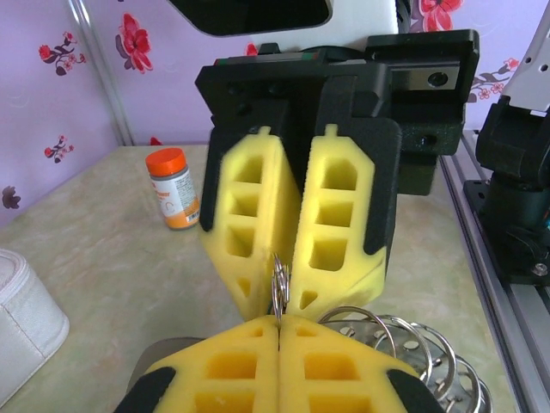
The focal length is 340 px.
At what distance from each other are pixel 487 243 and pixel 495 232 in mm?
21

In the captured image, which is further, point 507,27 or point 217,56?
point 217,56

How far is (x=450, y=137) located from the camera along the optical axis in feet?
0.403

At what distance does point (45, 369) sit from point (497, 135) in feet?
1.655

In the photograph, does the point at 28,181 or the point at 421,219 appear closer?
the point at 421,219

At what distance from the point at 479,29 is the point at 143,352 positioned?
69.4cm

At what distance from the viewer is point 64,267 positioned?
0.451 m

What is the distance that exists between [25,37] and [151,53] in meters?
0.226

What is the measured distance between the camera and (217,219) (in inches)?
4.38

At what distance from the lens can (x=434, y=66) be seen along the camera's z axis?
106 millimetres

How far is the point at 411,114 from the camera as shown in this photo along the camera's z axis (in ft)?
0.407

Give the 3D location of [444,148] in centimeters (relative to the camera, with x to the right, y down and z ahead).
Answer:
(6.5, -2.2, 12.8)

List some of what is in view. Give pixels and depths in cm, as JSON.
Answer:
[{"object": "orange-capped bottle", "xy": [172, 188], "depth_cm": 45.4}]

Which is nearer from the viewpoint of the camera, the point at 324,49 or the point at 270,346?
the point at 270,346

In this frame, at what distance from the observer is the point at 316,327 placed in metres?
0.082

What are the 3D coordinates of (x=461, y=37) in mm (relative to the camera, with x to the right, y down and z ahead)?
(57, -51, 102)

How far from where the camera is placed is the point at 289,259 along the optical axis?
12.5cm

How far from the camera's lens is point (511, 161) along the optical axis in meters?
0.338
